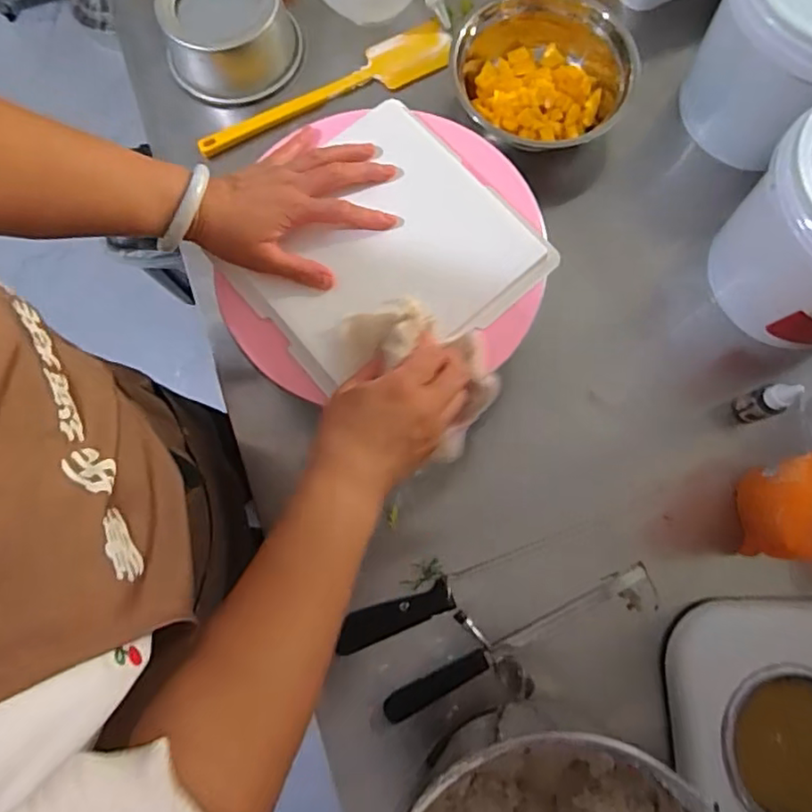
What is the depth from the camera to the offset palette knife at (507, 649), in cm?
56.1
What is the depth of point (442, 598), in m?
0.56
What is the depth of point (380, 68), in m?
0.70
